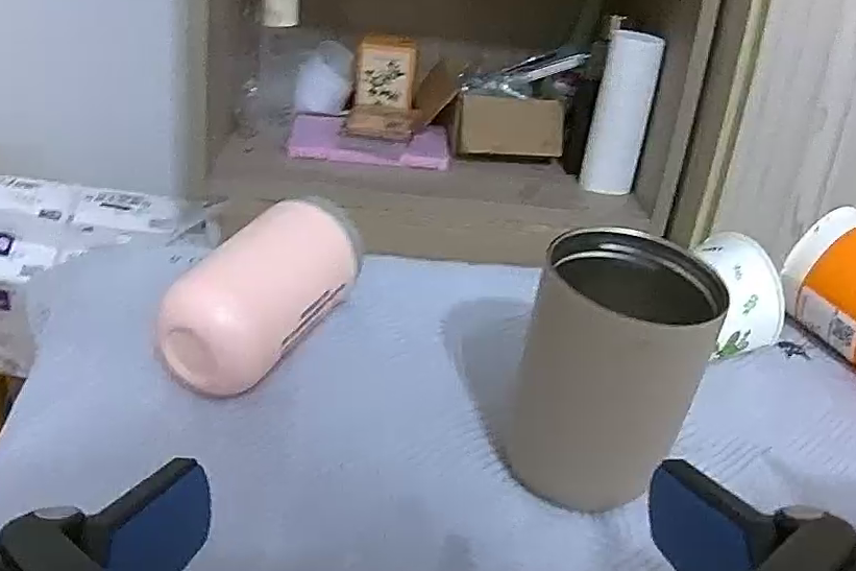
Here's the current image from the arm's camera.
> Please report the distance between the lens and the grey steel-lined cup seen at column 622, row 408. Round it.
29 centimetres.
> Please work out how wide the grey steel-lined cup seen at column 622, row 408 is. Round it.
7 centimetres.
> Tell me how wide the pink bottle seen at column 229, row 318 is. Round it.
6 centimetres.
> Give an estimate of the overall length of the grey steel-lined cup seen at column 622, row 408. Round it.
12 centimetres.
> How much distance separates the camera from the pink bottle seen at column 229, row 318? Round it.
34 centimetres.
